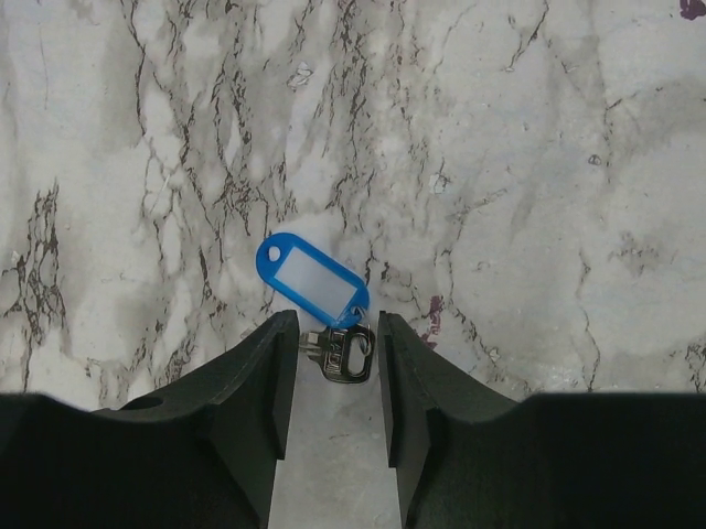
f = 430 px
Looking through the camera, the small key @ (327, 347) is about 16.8 centimeters away.
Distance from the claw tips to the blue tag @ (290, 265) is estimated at 3.5 centimeters.
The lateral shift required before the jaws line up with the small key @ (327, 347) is 0.5 centimeters left.
